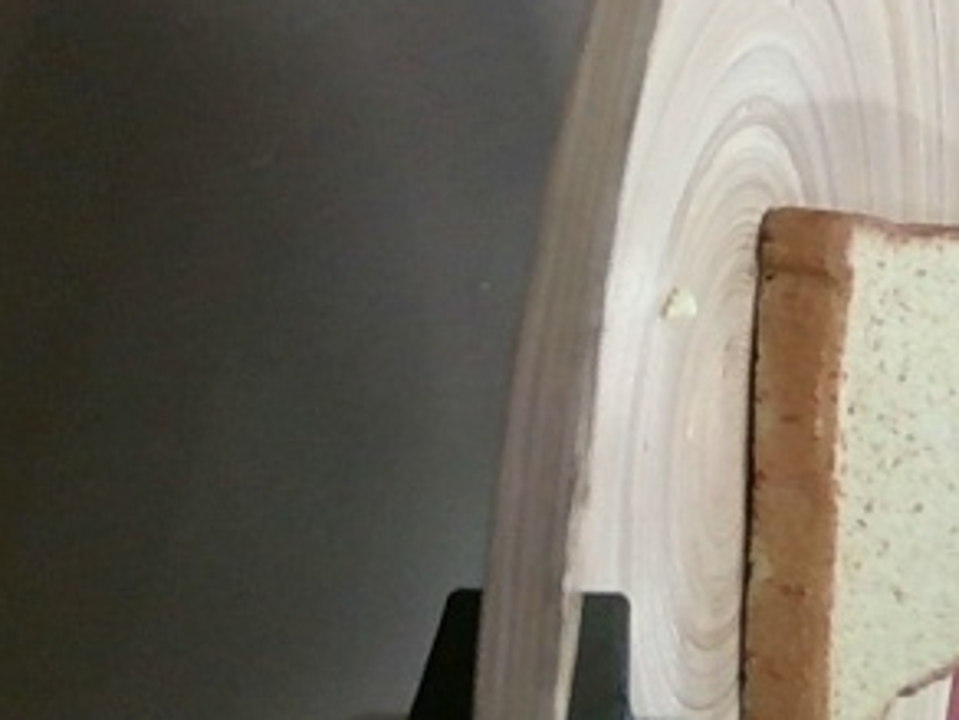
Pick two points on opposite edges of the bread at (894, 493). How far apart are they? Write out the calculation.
True size ≈ 9.1 cm
Edge pixels: (888, 711), (903, 228)
Size in pixels = √((903 − 888)² + (711 − 228)²) = 483 px
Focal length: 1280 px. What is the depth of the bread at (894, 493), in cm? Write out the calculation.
Depth = focal length × true size ÷ size in pixels = 1280 × 9.1 ÷ 483 = 24.1 cm
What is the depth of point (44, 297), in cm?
19.0
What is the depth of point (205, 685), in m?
0.24
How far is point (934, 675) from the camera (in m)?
0.26
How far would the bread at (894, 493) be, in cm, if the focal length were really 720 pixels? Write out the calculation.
Depth = focal length × true size ÷ size in pixels = 720 × 9.1 ÷ 483 = 13.6 cm
